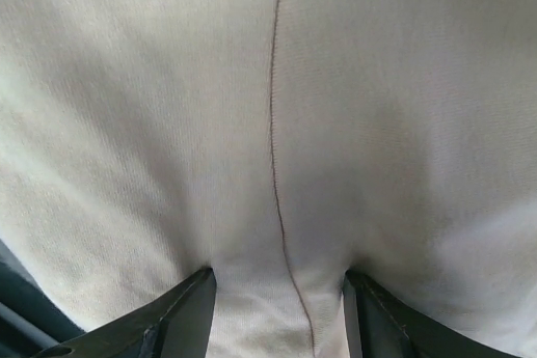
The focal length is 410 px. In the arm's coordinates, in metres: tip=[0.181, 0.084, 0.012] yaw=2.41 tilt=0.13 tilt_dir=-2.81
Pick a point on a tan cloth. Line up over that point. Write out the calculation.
Tan cloth: pixel (413, 134)
Spot straight below the gripper: (277, 281)
Gap right in the picture ≈ 0.037 m
Gap up in the picture ≈ 0.059 m
Picture right, in the arm's axes = (cos(yaw), sin(yaw)) = (cos(2.41), sin(2.41)) = (-0.744, 0.668)
Picture up, in the arm's axes = (-sin(yaw), cos(yaw)) = (-0.668, -0.744)
Move = gap right * picture right + gap up * picture up = 0.037 * (-0.744, 0.668) + 0.059 * (-0.668, -0.744) = (-0.067, -0.019) m
New position = tip + move = (0.181, 0.084) + (-0.067, -0.019) = (0.114, 0.065) m
Length of the move = sqrt((-0.067)^2 + (-0.019)^2) = 0.070 m
Lined up already (within 0.02 m)? 0.070 >= 0.02, so no
